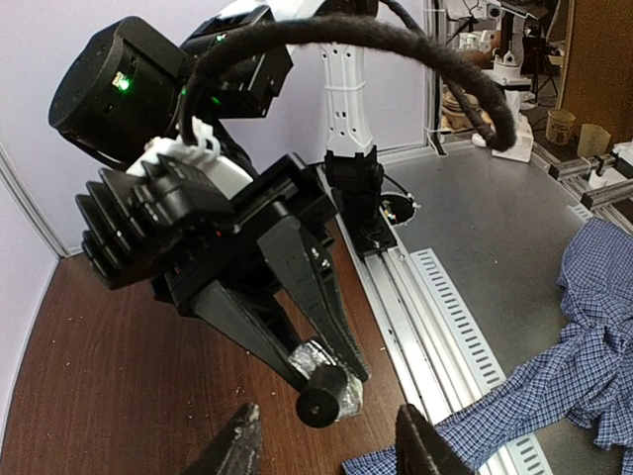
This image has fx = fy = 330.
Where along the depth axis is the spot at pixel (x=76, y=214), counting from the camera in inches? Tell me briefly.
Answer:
Roughly 26.2 inches from the viewpoint.
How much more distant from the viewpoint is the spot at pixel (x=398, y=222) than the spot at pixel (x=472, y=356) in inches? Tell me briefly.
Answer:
7.9 inches, approximately.
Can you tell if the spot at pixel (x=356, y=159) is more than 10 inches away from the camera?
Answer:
yes
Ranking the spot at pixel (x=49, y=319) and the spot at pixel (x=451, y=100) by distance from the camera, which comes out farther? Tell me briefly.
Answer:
The spot at pixel (x=451, y=100) is further away.
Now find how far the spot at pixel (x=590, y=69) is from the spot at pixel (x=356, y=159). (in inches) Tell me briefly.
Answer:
I'd say 102.1 inches.
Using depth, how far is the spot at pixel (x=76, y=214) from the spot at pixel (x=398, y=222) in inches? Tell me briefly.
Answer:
Best guess: 29.5 inches.
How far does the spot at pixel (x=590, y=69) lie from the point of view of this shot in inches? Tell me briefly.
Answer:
67.0 inches or so.
